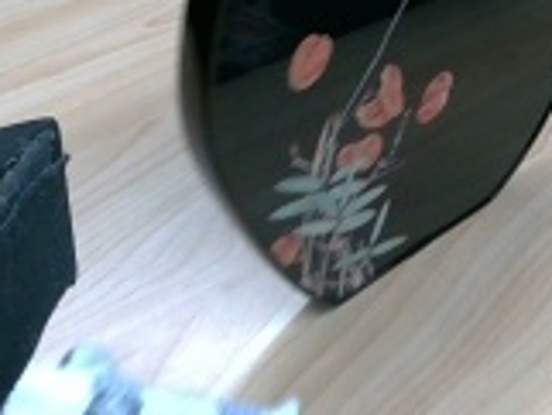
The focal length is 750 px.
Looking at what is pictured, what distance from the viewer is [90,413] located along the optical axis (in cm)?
19.2

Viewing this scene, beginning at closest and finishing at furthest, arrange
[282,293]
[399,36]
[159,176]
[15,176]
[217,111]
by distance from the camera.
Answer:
[15,176] < [217,111] < [399,36] < [282,293] < [159,176]

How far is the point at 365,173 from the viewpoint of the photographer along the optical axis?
10.00 inches

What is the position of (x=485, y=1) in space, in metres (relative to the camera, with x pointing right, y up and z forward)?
(0.072, 0.070, 0.249)

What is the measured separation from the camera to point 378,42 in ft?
0.731

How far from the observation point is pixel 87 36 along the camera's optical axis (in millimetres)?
384

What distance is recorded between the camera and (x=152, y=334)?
0.276 m

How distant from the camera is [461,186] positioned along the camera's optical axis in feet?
1.003

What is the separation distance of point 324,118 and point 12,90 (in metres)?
0.190

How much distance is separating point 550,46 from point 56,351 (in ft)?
0.732

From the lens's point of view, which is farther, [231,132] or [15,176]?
[231,132]

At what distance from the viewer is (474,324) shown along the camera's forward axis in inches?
11.46

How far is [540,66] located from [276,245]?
0.140m

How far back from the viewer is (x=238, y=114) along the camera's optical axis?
200 mm

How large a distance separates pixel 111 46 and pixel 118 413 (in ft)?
0.771

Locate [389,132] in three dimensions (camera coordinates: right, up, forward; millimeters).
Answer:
(39, 26, 251)

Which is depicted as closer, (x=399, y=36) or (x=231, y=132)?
(x=231, y=132)

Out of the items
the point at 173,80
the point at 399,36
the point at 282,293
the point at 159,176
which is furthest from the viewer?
the point at 173,80

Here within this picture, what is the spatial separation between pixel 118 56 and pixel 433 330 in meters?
0.207

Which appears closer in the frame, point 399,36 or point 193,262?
point 399,36

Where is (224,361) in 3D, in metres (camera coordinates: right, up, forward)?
(-0.018, -0.055, 0.272)

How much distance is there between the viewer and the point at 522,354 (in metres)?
0.284

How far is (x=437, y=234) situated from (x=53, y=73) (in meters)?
0.198
